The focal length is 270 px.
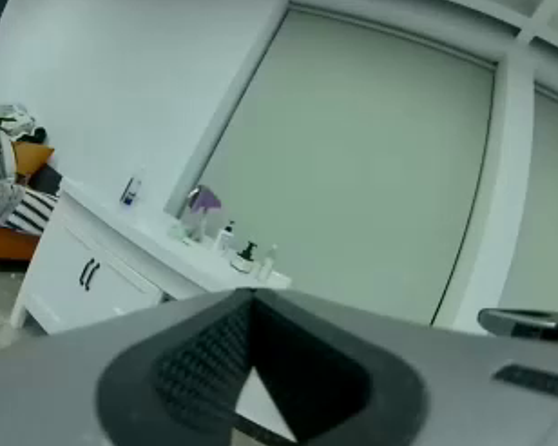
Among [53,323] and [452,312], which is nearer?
[53,323]

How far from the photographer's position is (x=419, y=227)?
1.461 m

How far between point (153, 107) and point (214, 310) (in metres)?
1.787

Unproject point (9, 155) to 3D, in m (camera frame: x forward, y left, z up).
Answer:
(1.128, 1.555, 0.306)

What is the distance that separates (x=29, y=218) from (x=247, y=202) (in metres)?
1.222

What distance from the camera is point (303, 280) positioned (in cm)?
150.2

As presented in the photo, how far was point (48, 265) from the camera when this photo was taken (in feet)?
3.146

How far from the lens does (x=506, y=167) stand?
1.259 meters

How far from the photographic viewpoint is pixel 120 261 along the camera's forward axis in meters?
0.924

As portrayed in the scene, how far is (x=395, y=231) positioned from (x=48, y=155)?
2.353 m

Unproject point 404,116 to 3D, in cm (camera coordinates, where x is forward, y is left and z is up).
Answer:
(152.2, -79.0, 62.2)

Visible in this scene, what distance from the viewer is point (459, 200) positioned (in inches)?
56.96

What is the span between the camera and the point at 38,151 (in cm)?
148.2

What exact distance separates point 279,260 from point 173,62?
1465 mm

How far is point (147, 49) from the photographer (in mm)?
1593

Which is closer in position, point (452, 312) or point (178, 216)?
point (452, 312)

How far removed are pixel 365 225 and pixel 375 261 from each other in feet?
0.666

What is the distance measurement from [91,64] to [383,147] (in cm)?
230.2

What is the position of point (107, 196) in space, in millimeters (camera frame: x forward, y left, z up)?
(1190, 834, 99)

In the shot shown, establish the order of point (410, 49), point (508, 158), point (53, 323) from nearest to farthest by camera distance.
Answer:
point (53, 323) → point (508, 158) → point (410, 49)

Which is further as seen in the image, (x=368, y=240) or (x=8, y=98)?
(x=8, y=98)

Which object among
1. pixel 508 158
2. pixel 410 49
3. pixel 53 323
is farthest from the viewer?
pixel 410 49

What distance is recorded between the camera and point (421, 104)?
1516mm
